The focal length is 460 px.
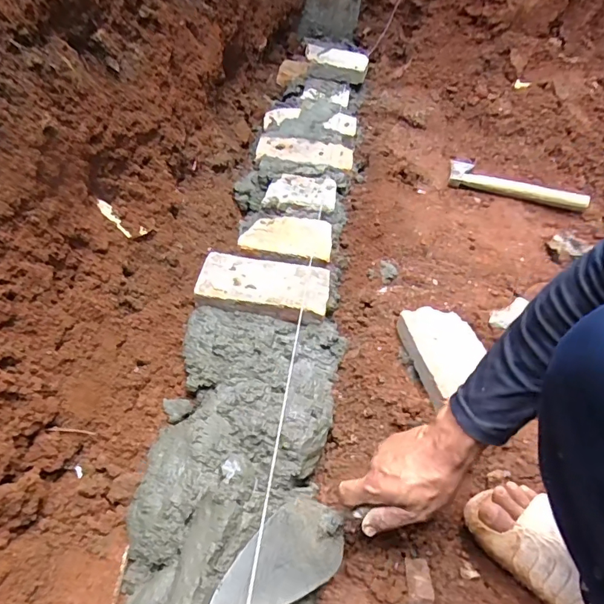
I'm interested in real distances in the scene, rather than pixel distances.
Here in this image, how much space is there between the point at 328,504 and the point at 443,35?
1.29m

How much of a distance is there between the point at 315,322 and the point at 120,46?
519 millimetres

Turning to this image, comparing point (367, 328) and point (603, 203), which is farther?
point (603, 203)

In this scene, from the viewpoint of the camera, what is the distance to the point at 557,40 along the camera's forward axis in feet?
4.29

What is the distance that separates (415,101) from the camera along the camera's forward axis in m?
1.28

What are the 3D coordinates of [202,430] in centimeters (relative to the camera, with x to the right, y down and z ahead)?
(-13.7, 17.6, 63.2)

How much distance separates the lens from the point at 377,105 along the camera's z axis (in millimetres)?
1295

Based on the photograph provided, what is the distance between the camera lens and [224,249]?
0.89m

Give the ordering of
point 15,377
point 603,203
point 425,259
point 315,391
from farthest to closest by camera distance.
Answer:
point 603,203
point 425,259
point 315,391
point 15,377

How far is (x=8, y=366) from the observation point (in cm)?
52.2

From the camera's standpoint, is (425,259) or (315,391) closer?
(315,391)

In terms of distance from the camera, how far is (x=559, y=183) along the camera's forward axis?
1.16m

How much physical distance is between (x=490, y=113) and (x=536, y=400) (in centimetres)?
104.7

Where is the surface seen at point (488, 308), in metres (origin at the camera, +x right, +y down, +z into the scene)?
(0.361, 0.012, 0.889)

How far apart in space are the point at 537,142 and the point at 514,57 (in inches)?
11.12

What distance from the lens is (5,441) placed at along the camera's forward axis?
0.50 meters

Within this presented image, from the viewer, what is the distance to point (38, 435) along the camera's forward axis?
0.54 meters

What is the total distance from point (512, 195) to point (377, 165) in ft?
1.08

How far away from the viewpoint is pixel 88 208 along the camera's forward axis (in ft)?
2.21

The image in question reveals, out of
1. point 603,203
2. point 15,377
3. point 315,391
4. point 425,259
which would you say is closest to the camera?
point 15,377

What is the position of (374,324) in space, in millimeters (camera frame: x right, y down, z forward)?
(129, 39, 815)

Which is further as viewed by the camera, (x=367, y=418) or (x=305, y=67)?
(x=305, y=67)

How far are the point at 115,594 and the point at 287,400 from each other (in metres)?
0.31
